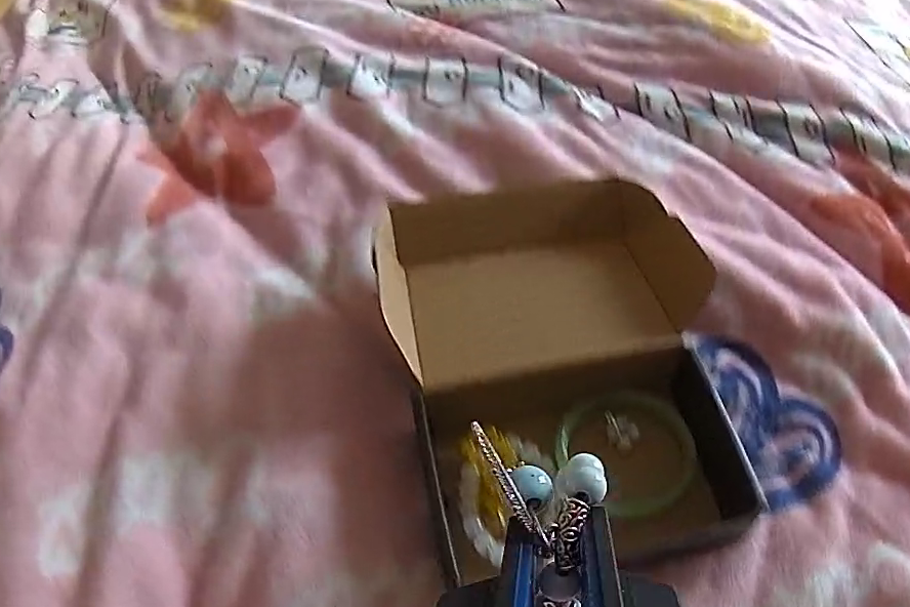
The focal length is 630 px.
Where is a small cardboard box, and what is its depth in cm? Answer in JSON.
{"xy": [540, 304], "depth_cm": 35.3}
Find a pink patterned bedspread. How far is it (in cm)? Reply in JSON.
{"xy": [84, 466], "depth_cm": 28.4}
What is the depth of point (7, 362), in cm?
30.9
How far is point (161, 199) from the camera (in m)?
0.388
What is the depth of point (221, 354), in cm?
33.4
